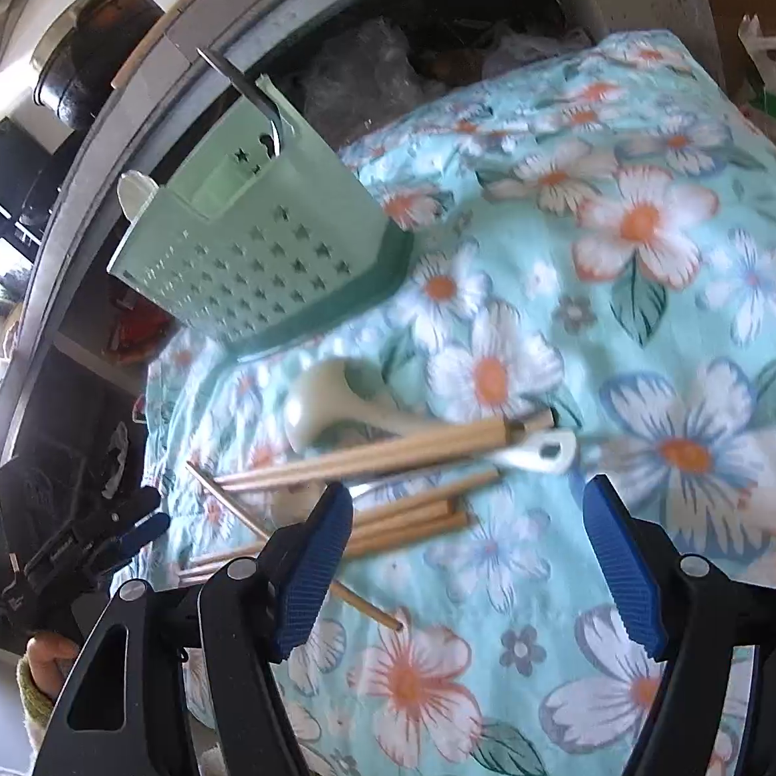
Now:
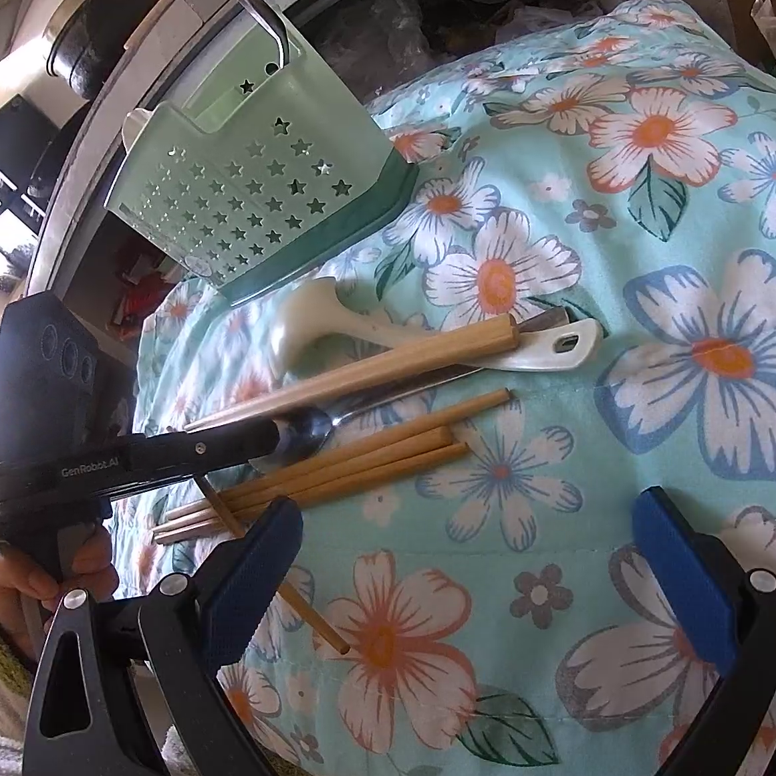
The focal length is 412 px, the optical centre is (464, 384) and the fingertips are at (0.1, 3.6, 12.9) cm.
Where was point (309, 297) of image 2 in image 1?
[321, 382]
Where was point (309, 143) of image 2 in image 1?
[310, 228]
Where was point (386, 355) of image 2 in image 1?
[395, 443]
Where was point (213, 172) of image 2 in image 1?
[217, 252]
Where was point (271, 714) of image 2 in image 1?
[312, 739]
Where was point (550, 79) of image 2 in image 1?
[539, 141]
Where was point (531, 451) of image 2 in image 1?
[515, 529]
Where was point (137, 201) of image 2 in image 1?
[141, 271]
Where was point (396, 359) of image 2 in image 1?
[404, 448]
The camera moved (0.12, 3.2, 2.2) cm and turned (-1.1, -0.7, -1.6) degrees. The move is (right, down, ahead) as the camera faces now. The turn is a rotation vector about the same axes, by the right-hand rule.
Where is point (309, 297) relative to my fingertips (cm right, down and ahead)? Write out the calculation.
In image 1: (321, 382)
Lens distortion: too large to triangulate
Depth ≈ 17.3 cm
Right of the camera ≈ -7.0 cm
Down from the camera ≈ -3.9 cm
From the fingertips = (right, down, depth) - fingertips = (-7.0, -3.9, 17.3) - (0.1, 3.6, 12.9) = (-7.1, -7.5, 4.4) cm
Is that point where the fingertips would close? no
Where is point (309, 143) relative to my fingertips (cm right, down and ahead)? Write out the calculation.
In image 1: (310, 228)
Lens distortion: too large to triangulate
Depth ≈ 16.6 cm
Right of the camera ≈ -7.6 cm
Down from the camera ≈ -11.8 cm
From the fingertips = (right, down, depth) - fingertips = (-7.6, -11.8, 16.6) - (0.1, 3.6, 12.9) = (-7.7, -15.4, 3.7) cm
Is that point where the fingertips would close? no
